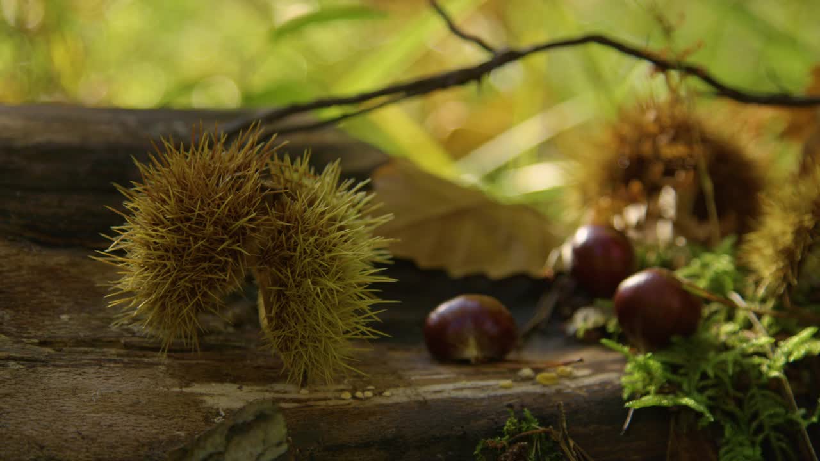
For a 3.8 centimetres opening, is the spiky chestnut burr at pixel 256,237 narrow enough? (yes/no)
No.
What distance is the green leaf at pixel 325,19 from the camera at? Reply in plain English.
About 36.7 centimetres.
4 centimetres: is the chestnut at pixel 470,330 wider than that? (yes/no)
No.
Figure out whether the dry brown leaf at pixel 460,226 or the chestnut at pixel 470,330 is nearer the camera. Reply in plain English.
Pretty sure it's the chestnut.
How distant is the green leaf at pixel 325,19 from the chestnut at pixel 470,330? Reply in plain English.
roughly 18.9 centimetres
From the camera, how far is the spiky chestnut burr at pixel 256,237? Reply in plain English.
It's roughly 20.4 centimetres from the lens.
